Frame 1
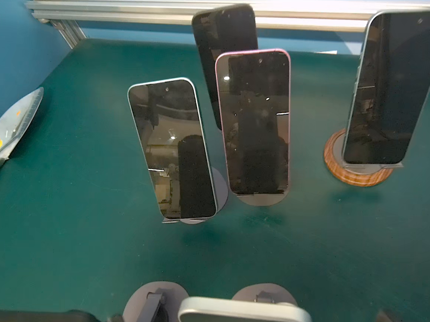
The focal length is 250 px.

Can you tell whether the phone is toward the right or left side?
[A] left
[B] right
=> B
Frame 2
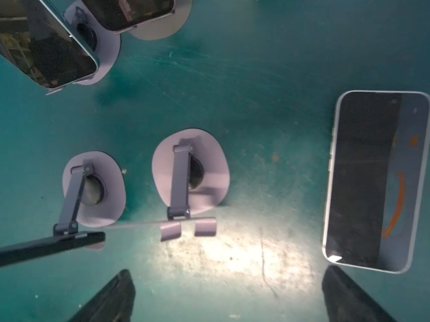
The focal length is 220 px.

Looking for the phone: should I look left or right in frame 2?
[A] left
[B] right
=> B
